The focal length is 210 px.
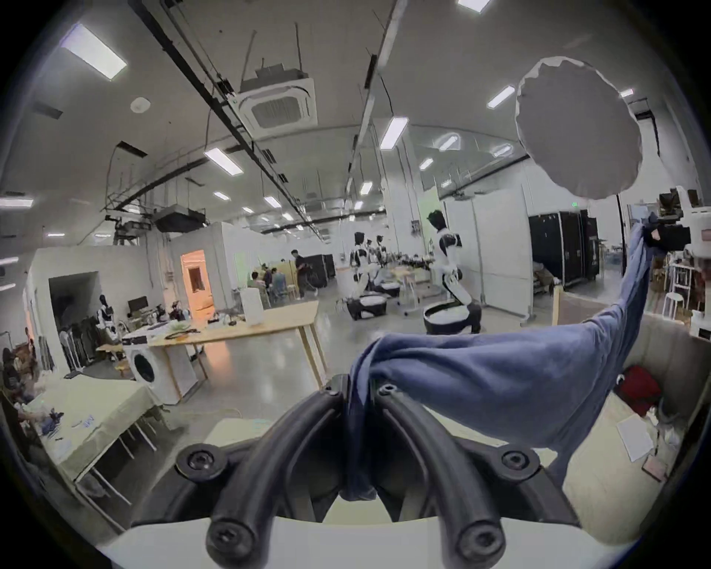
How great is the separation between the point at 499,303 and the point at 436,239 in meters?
1.529

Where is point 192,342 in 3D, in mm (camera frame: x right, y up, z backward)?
(-1396, -493, -1410)

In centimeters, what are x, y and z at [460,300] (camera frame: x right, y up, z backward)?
(128.4, -19.1, -236.4)

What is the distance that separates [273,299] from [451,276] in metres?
5.555

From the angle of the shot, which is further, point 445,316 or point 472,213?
point 472,213

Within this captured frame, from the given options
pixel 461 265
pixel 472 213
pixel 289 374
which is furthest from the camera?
pixel 461 265

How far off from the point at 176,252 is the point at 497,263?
8.873 m

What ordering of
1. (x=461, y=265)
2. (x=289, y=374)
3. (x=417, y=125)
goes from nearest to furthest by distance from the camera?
1. (x=289, y=374)
2. (x=461, y=265)
3. (x=417, y=125)

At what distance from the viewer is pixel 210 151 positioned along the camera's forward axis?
99.11 inches

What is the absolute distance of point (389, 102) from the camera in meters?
4.099

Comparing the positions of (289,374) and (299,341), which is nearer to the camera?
(289,374)

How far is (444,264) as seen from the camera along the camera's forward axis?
2.192 m

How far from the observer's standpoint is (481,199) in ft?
8.627

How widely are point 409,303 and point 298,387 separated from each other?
2877 mm

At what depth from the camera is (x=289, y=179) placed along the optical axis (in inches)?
318.80

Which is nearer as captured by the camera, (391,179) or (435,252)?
(435,252)

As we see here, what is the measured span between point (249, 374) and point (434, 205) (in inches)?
152.42

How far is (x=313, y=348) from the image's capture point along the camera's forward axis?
286.9 centimetres

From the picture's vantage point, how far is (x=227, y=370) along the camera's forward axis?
7.900 feet

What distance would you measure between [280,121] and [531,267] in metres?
3.846

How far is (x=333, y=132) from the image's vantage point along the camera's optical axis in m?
5.279

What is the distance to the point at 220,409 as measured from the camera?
1.545m

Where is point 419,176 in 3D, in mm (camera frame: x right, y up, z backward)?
(1810, 3100, -5336)
